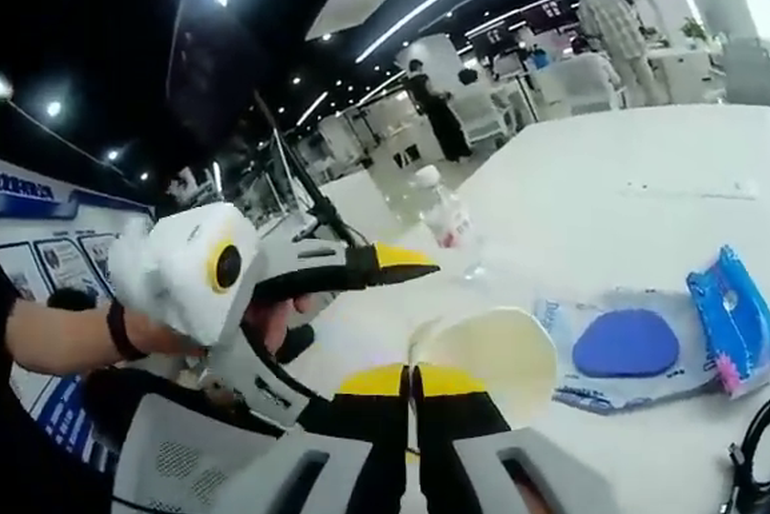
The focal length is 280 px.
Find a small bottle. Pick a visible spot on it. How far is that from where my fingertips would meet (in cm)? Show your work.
Where the fingertips would meet: at (432, 360), depth ≈ 12.8 cm
Small bottle: at (445, 212), depth ≈ 37.2 cm
Ahead = object depth - fingertip depth = 37.2 - 12.8 = 24.4 cm
Right of the fingertips ≈ 3.6 cm
Down from the fingertips ≈ -9.8 cm
Total distance = sqrt(ahead^2 + right^2 + down^2) = sqrt(24.4^2 + 3.6^2 + (-9.8)^2) = 26.5 cm
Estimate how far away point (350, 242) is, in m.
0.90
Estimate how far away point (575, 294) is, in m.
0.28
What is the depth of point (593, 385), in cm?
18.8
